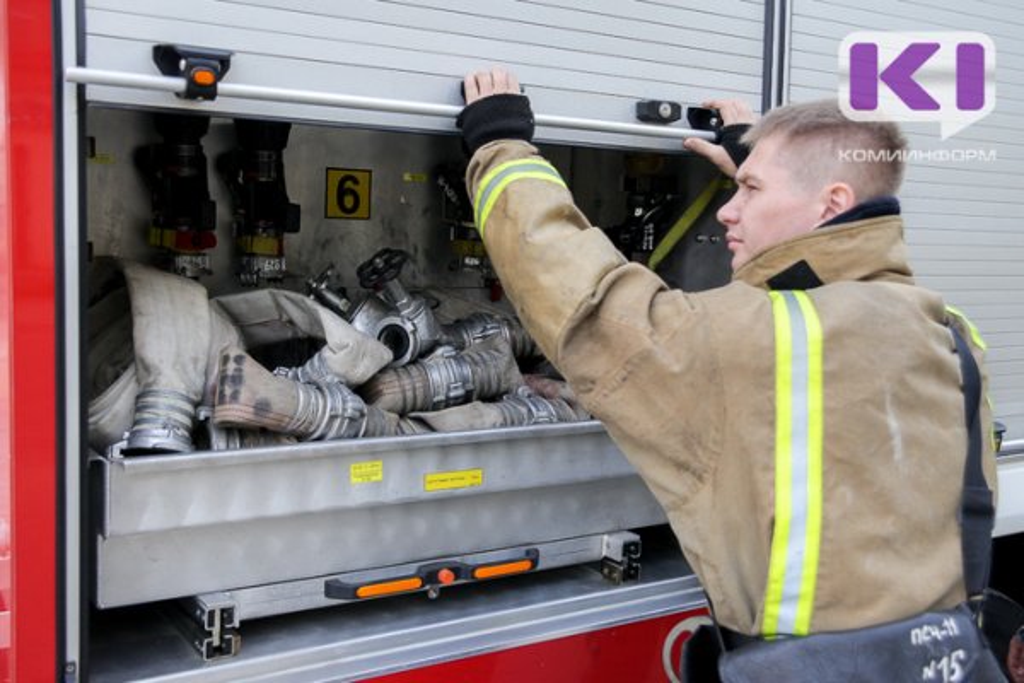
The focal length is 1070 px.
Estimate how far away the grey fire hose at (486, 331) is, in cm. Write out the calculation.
Endpoints: (442, 327), (535, 343)
Physical size ~ 23.2 cm
Size in the image = sqrt((535 - 442)**2 + (343 - 327)**2) = 94 px
Depth = focal length * physical size / size in the image = 1070 * 23.2 / 94 = 264.1 cm
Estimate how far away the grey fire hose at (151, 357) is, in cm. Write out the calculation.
Endpoints: (151, 267), (145, 449)
Physical size ~ 32.8 cm
Size in the image = sqrt((151 - 145)**2 + (449 - 267)**2) = 182 px
Depth = focal length * physical size / size in the image = 1070 * 32.8 / 182 = 192.8 cm
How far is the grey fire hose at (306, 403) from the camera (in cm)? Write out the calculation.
Endpoints: (213, 397), (427, 431)
Physical size ~ 38.7 cm
Size in the image = sqrt((427 - 213)**2 + (431 - 397)**2) = 217 px
Depth = focal length * physical size / size in the image = 1070 * 38.7 / 217 = 190.8 cm
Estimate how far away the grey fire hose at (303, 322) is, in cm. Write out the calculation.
Endpoints: (215, 297), (389, 363)
Physical size ~ 39.4 cm
Size in the image = sqrt((389 - 215)**2 + (363 - 297)**2) = 186 px
Depth = focal length * physical size / size in the image = 1070 * 39.4 / 186 = 226.7 cm
